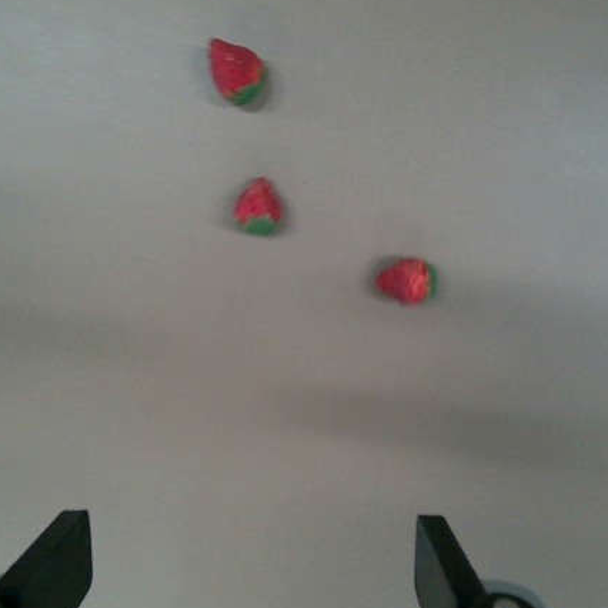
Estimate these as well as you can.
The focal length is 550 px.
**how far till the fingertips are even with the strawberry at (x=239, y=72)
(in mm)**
roughly 184 mm

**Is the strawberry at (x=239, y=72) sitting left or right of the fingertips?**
left

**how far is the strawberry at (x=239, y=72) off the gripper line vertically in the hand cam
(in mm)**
188 mm up

